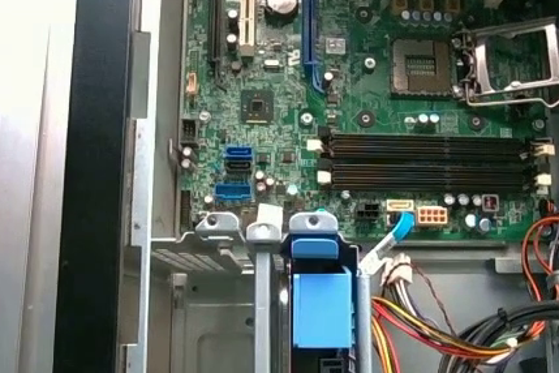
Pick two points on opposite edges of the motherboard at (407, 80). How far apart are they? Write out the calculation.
Real size ~ 23.9 cm
Opposite edges: (183, 80), (534, 80)
Size in pixels = 534 - 183 = 351 px
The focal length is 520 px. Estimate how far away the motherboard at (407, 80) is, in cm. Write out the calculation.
Depth = focal length * real size / size in pixels = 520 * 23.9 / 351 = 35.4 cm
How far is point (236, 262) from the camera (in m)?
0.267
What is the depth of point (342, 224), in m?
0.336
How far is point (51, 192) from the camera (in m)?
0.340
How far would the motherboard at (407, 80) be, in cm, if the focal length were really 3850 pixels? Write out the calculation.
Depth = focal length * real size / size in pixels = 3850 * 23.9 / 351 = 262.2 cm
